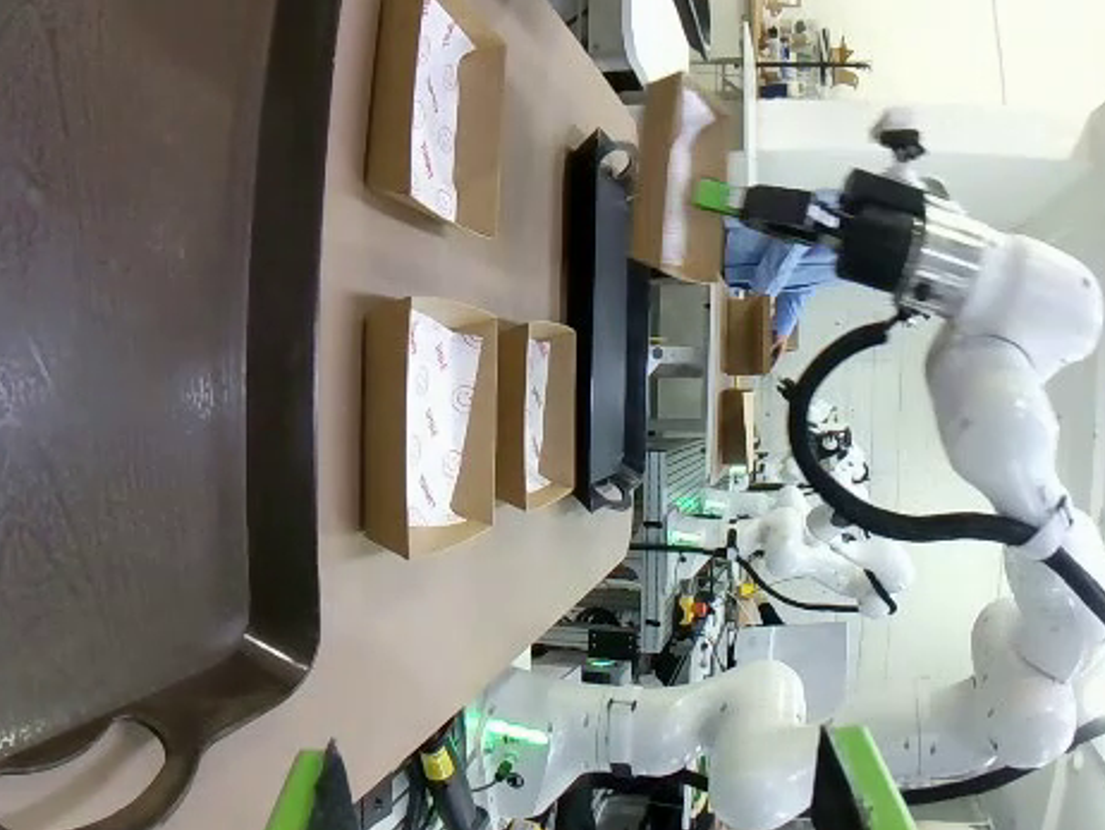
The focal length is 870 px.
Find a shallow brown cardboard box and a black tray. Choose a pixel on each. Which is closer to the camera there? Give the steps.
Shallow brown cardboard box: pixel (558, 450), depth ≈ 78.2 cm
Black tray: pixel (606, 283), depth ≈ 91.8 cm
Comparison: 78.2 < 91.8
Answer: shallow brown cardboard box
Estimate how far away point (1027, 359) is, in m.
0.658
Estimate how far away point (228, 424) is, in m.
0.337
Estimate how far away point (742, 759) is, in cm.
98.1
